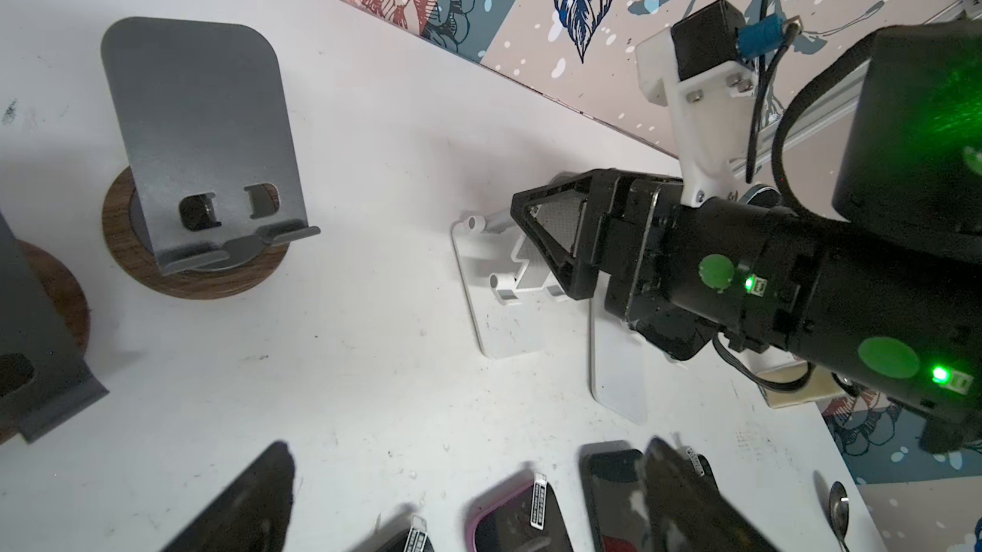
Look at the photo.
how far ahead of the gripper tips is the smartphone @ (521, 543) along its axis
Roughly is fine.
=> I'd say 3 inches.
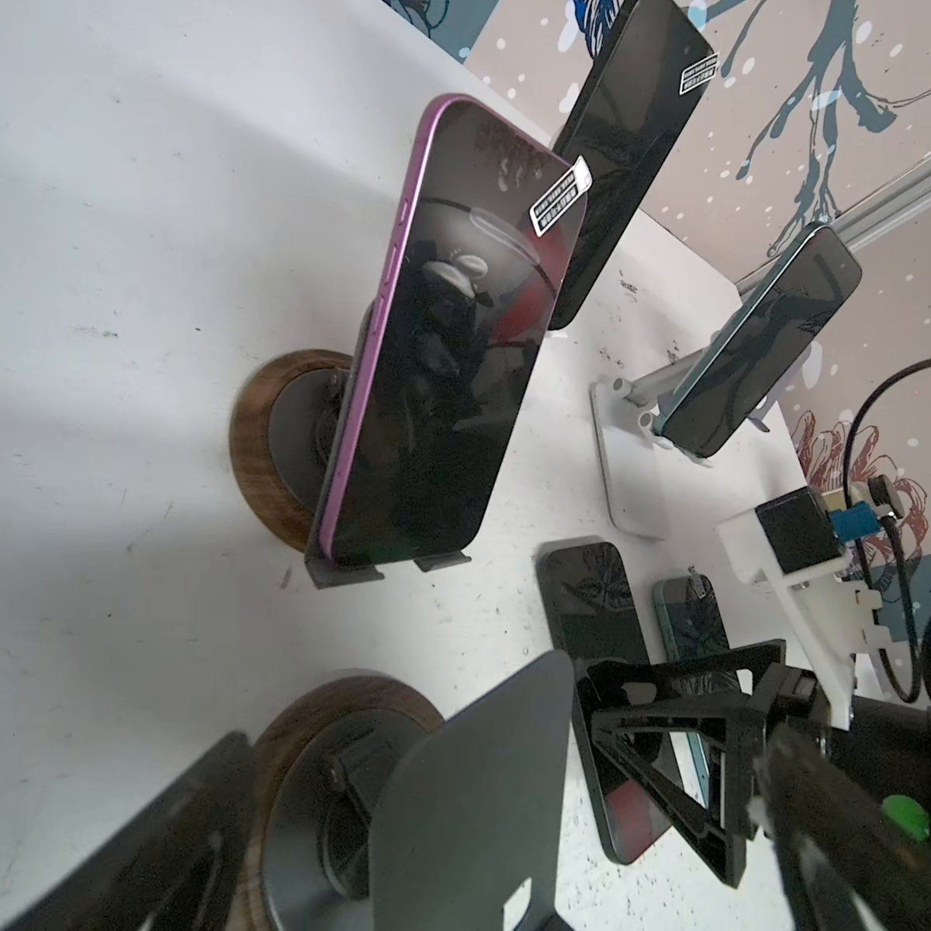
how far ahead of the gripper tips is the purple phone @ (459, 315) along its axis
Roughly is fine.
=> I'd say 4 inches.
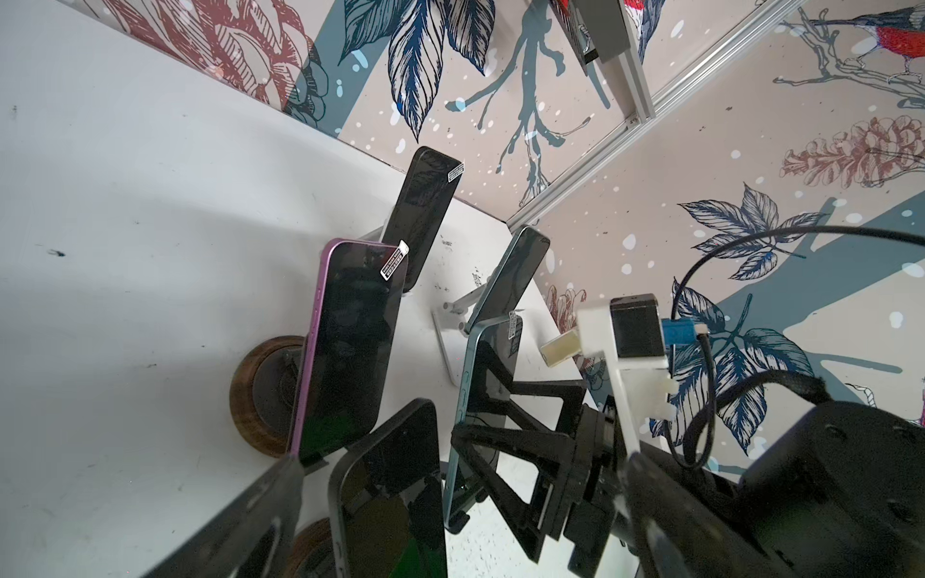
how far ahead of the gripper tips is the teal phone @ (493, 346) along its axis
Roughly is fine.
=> I'd say 5 inches.
